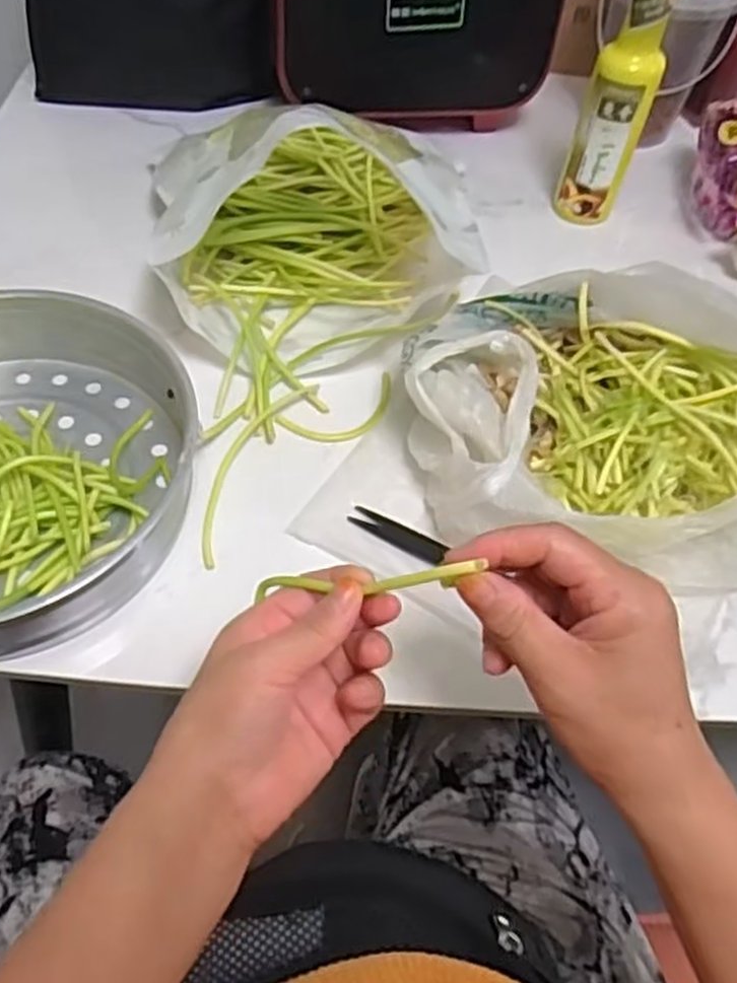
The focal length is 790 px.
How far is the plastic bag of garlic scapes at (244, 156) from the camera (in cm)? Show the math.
Opposite edges: (147, 257), (486, 255)
Physical span: about 26.4 cm
Span in the image = sqrt((486 - 147)^2 + (257 - 255)^2) = 339 px
Distance from the camera = focal length * physical span / span in the image = 790 * 26.4 / 339 = 61.5 cm
